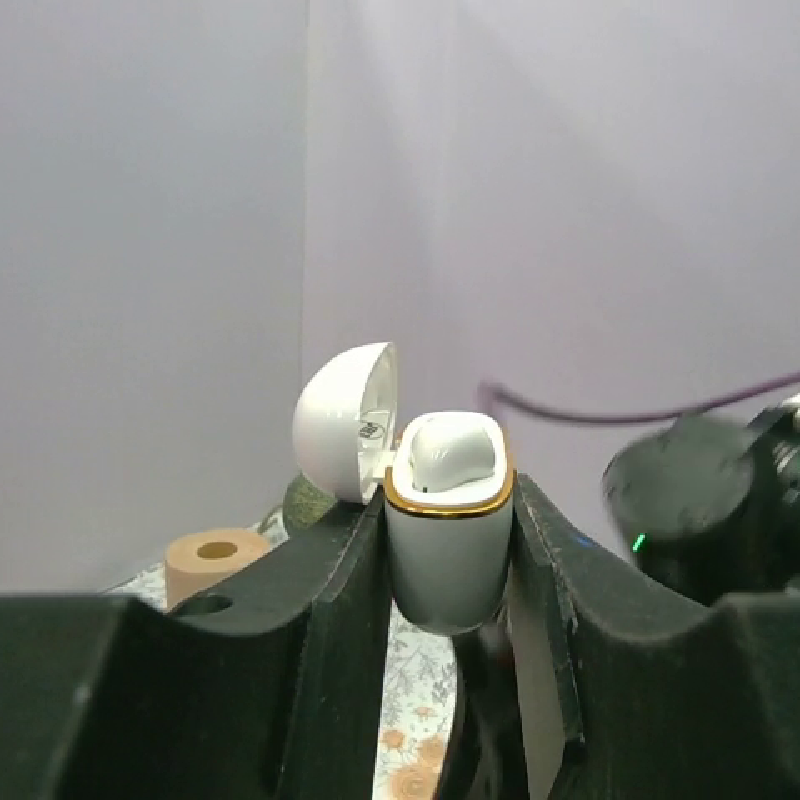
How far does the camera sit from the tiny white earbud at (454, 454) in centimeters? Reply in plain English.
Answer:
That's 10.9 centimetres.
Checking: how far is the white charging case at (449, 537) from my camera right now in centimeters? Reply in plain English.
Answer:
Approximately 10.5 centimetres.
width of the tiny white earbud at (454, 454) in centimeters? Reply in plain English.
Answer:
1.5 centimetres wide.
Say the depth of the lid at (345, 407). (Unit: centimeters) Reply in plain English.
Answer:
Estimated at 10.4 centimetres.
